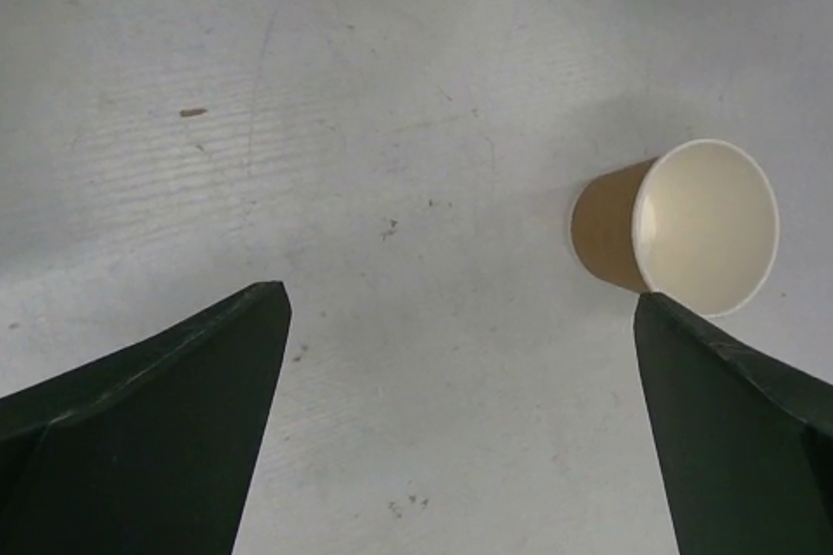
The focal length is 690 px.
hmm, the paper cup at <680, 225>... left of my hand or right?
right
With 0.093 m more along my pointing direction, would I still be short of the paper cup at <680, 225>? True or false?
true
